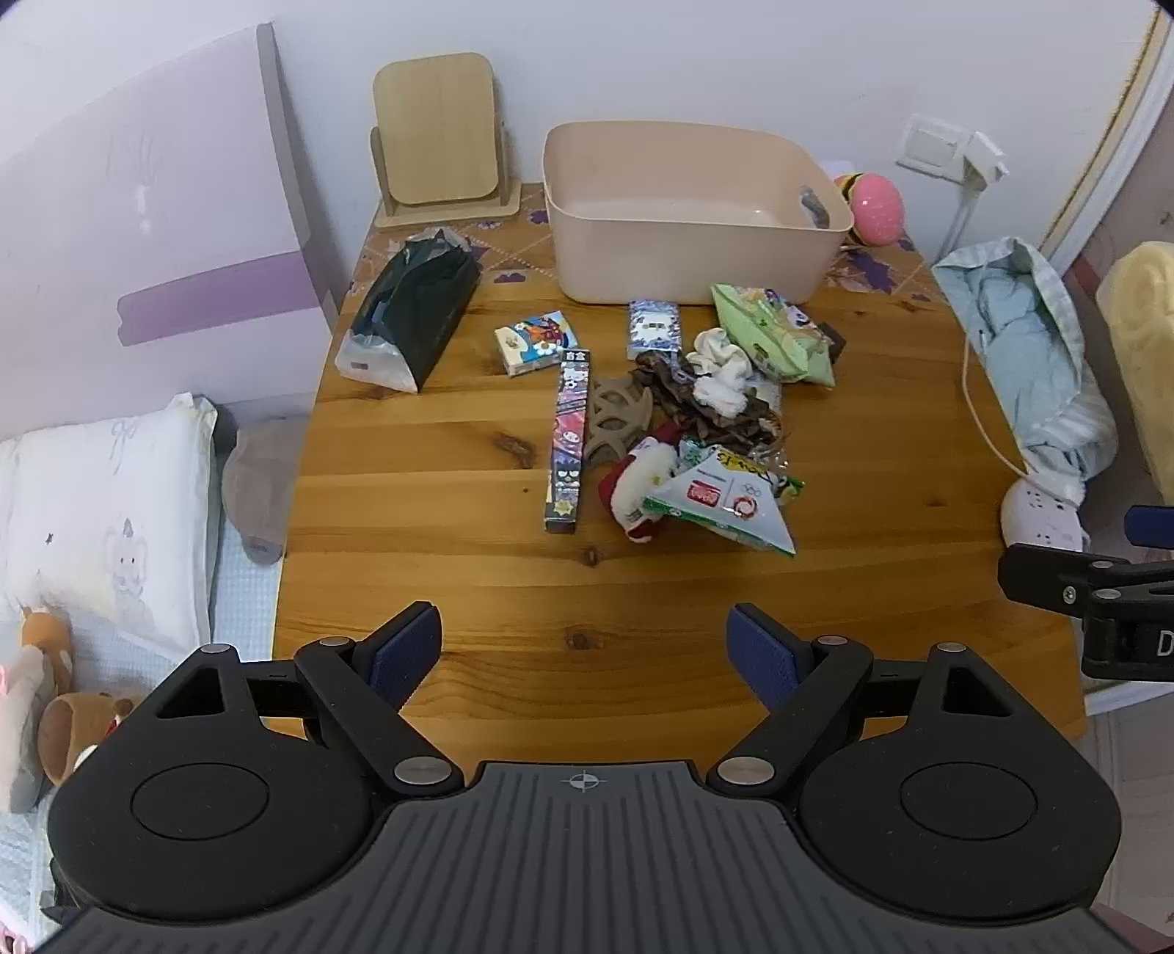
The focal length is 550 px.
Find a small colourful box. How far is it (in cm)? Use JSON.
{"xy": [536, 342], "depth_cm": 44.8}
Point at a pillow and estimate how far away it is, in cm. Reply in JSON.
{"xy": [103, 507], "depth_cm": 61.8}
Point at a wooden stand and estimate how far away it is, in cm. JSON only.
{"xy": [437, 140], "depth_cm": 49.7}
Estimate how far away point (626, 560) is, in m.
0.38
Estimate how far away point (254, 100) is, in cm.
39.9
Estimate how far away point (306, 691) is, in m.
0.08
